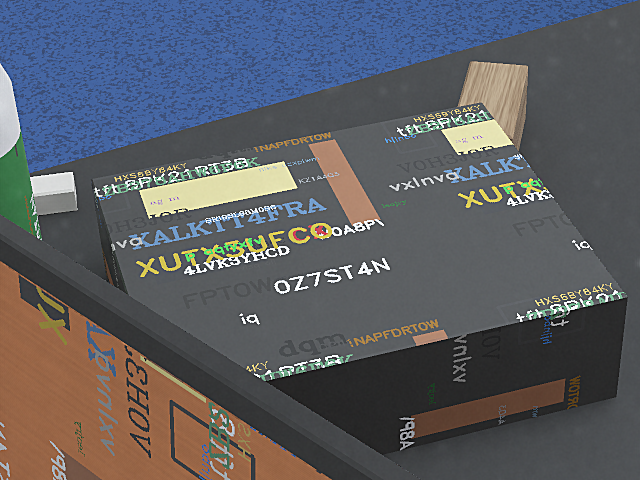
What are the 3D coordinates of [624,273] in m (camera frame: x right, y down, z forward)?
(0.156, 0.017, 0.750)

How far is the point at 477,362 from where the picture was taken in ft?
2.09

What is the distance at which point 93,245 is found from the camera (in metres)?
0.79

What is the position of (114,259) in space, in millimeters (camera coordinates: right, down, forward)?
(-96, 9, 682)

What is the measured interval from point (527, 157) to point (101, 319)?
48.2 centimetres

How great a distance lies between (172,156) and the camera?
2.796 feet

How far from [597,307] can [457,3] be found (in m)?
2.21

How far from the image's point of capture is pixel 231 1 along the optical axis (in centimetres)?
283.6

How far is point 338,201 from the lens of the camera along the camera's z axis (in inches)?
27.74

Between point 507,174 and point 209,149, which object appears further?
point 209,149

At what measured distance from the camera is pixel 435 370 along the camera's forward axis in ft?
2.07

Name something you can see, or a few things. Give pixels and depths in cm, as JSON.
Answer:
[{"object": "box", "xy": [376, 275], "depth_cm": 65.8}]

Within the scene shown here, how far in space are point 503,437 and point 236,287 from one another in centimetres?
13.8

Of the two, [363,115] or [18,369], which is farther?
[363,115]

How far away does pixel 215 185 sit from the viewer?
719 millimetres

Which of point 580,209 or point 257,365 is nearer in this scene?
point 257,365

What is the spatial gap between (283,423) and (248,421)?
1.4 cm

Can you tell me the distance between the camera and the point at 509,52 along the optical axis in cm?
93.2
